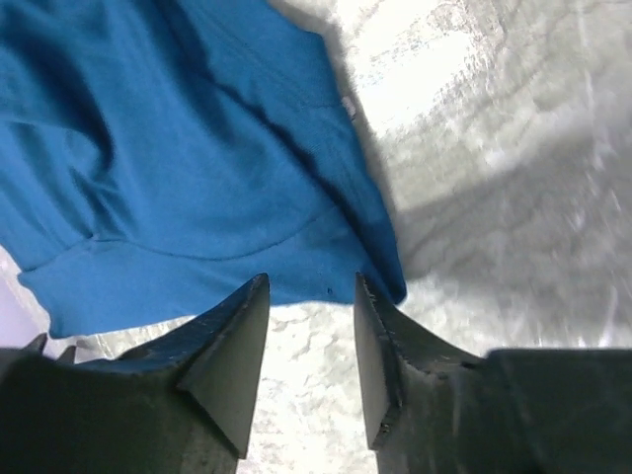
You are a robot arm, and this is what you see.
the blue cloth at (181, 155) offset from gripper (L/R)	left by 0.068 m
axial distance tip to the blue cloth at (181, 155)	0.076 m
